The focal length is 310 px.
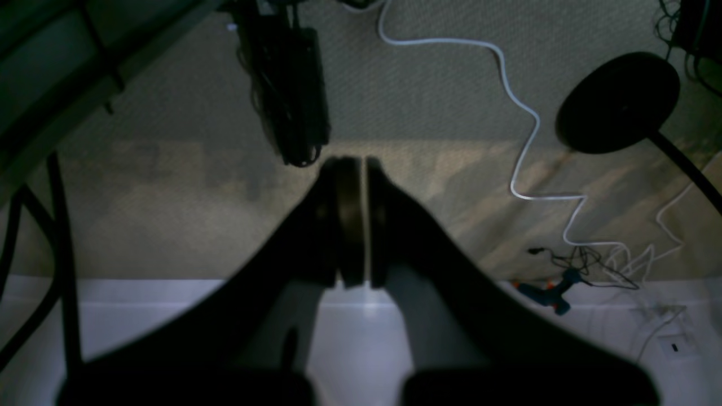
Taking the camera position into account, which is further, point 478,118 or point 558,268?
point 558,268

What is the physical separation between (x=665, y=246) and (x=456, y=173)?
0.853 metres

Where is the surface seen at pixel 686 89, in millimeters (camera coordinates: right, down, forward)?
(680, -239, 635)

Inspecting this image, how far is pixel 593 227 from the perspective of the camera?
94.7 centimetres

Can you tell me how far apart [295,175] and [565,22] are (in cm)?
64.0

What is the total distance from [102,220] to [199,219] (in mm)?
281

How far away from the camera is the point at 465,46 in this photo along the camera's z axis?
56.4 cm

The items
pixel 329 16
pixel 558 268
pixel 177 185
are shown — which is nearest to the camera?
pixel 329 16

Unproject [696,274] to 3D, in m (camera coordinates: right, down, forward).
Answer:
(1.300, 0.275, 1.176)

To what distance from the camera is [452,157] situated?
0.744 m

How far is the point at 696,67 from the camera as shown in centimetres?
60.4

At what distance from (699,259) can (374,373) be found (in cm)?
124.5

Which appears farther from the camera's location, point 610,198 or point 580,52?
point 610,198

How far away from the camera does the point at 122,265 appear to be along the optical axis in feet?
3.467

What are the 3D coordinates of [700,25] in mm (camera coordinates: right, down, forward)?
(608, -320, 539)

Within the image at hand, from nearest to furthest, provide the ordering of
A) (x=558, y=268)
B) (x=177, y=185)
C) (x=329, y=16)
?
(x=329, y=16)
(x=177, y=185)
(x=558, y=268)

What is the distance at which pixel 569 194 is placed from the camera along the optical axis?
2.767 feet

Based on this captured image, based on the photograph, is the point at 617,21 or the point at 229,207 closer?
the point at 617,21

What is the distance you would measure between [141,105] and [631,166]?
1168 mm

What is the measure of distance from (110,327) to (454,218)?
4.069 feet

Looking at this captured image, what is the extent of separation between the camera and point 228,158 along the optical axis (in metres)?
0.757

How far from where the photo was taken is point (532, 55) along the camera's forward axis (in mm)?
577

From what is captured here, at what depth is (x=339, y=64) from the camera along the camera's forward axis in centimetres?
58.1
